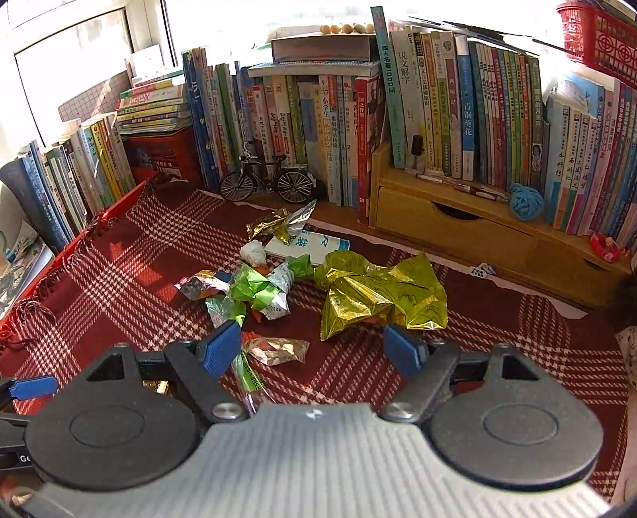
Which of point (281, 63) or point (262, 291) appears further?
point (281, 63)

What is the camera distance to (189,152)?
543mm

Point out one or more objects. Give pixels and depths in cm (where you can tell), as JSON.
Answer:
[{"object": "white tissue wad", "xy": [254, 251], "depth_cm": 39.4}, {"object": "large yellow-green foil bag", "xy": [382, 295], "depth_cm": 29.4}, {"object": "clear crumpled wrapper", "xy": [277, 351]}, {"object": "green-printed clear sleeve", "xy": [247, 373]}]

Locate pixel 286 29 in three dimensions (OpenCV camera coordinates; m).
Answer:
(-0.060, -0.475, 0.496)

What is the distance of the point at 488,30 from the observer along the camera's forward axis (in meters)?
0.252

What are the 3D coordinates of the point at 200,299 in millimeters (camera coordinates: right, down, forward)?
(-156, 62, 380)

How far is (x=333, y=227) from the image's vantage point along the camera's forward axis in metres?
0.475

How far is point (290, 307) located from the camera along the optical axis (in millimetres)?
367

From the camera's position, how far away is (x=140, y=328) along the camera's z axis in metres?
0.351

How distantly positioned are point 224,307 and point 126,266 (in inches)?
9.27

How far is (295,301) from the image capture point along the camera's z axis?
37.3 cm

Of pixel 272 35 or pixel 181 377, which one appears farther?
pixel 272 35

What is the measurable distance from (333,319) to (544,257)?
31.3 centimetres

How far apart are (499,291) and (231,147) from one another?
0.517 metres

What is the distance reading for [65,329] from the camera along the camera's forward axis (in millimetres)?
347

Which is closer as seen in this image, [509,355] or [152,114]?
[509,355]

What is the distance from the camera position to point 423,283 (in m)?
0.335

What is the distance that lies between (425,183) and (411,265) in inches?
4.84
